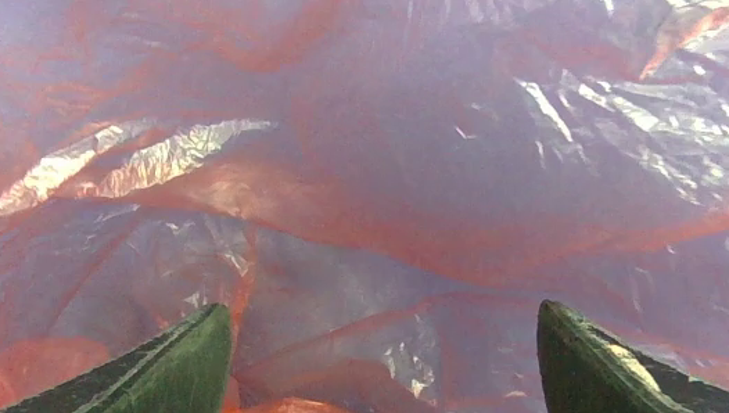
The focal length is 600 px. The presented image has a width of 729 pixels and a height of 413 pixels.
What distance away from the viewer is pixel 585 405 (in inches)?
4.26

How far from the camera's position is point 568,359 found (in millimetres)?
119

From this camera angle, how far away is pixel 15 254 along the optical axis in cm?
21.0

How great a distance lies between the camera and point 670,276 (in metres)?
0.206

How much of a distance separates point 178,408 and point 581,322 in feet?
0.274

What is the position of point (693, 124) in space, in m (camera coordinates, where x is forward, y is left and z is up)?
(0.207, -0.116, 0.029)

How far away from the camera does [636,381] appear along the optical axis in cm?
9.1

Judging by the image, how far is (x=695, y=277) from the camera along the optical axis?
20.5 centimetres

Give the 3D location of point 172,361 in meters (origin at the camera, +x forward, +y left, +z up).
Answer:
(0.109, 0.035, -0.028)

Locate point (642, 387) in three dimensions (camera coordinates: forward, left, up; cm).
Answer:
(8.8, -4.2, -2.8)

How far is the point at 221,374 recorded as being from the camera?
0.457ft

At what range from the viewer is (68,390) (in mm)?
94

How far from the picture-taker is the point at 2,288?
20.9 centimetres
